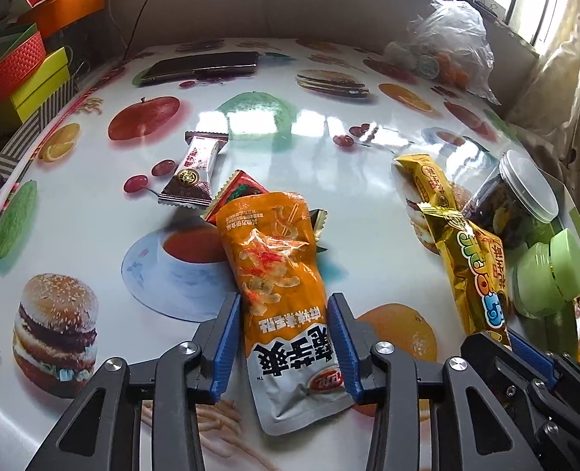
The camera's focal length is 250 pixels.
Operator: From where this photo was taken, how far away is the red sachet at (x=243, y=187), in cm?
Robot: 15.1
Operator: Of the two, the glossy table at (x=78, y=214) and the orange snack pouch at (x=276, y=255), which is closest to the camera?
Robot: orange snack pouch
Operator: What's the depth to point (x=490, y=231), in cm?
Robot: 16.6
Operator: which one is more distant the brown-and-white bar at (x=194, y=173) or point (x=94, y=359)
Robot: brown-and-white bar at (x=194, y=173)
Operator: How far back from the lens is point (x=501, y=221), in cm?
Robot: 15.7
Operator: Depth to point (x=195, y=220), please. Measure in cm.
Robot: 15.3
